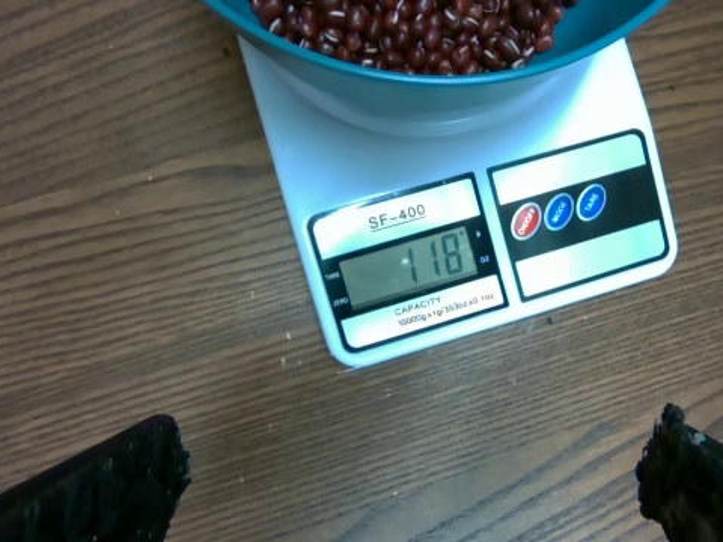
The planar move that aligns the end effector with the white scale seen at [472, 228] is 2.0 cm right and 0.2 cm up.
From the fingertips, the distance to the display comes to 10.7 cm.
Along the gripper's pointing direction, the white scale lies ahead of the fingertips by 11.3 cm.
